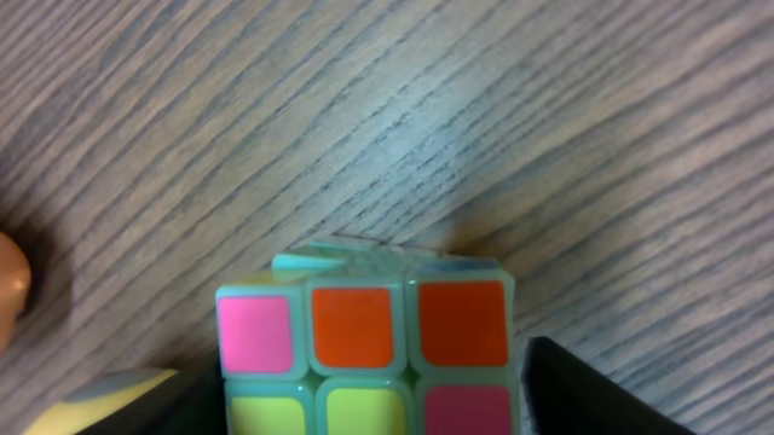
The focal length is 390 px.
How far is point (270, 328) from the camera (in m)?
0.07
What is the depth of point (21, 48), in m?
0.15
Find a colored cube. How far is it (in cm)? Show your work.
Position in the image: (364, 405)
Endpoints: (317, 406), (414, 406)
Apparent size = 414 - 317 = 97 px
Real size ~ 1.8 cm
Depth = focal length * real size / apparent size = 390 * 1.8 / 97 = 7.2 cm
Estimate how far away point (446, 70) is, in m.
0.12
